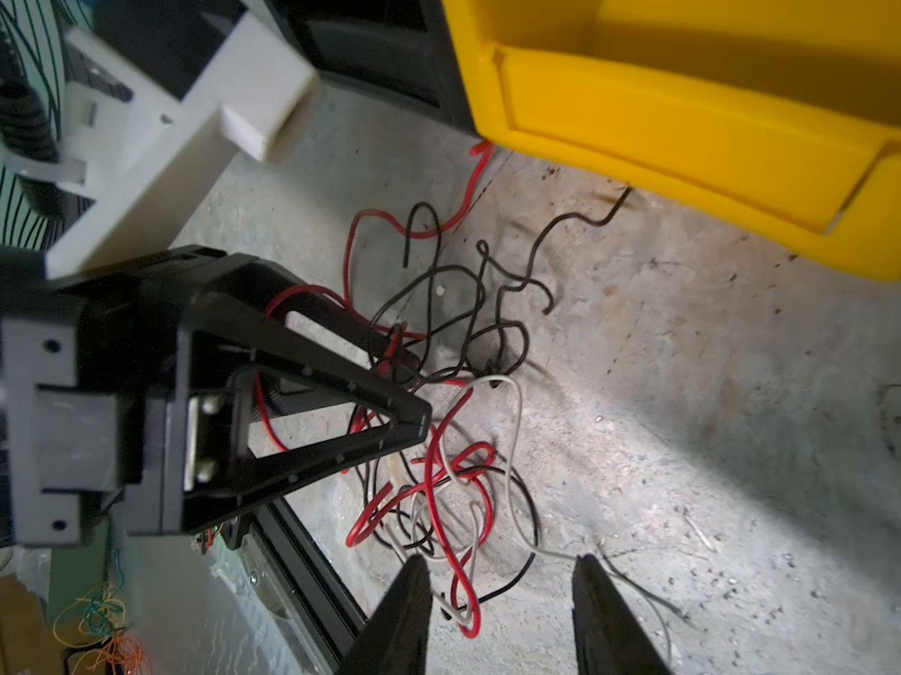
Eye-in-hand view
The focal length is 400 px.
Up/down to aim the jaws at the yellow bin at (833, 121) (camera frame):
up
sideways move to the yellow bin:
2.5 in right
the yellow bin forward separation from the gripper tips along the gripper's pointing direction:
0.8 in
